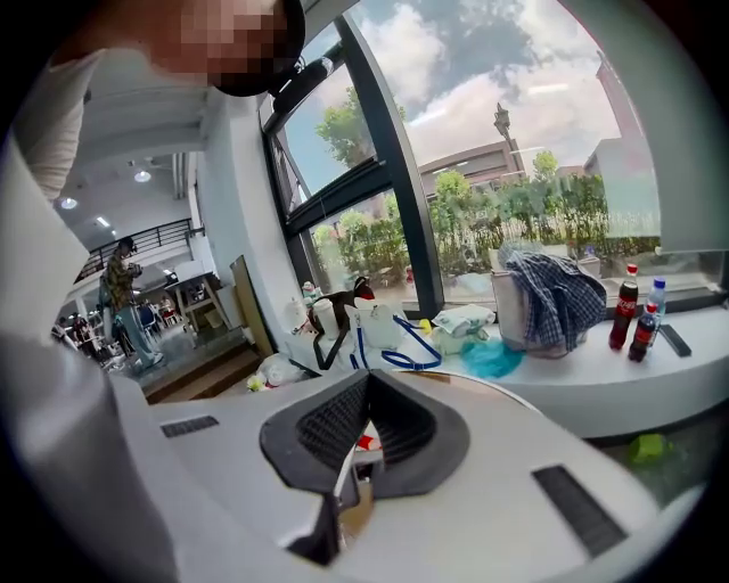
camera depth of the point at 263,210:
99.9cm.
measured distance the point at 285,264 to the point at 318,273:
27.3cm.
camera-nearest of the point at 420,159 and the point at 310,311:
The point at 420,159.
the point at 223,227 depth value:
132.2cm.
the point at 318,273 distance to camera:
131.9cm.
